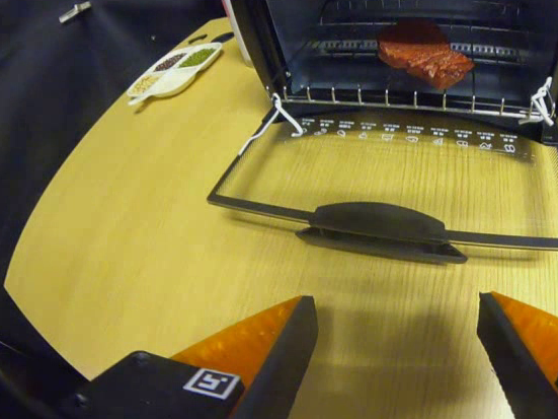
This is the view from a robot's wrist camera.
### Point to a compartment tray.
[175, 72]

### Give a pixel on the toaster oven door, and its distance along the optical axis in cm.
[402, 181], 24.9 centimetres

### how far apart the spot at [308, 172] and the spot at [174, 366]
22.6 centimetres.

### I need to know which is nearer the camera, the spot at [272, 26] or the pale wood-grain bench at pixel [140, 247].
The spot at [272, 26].

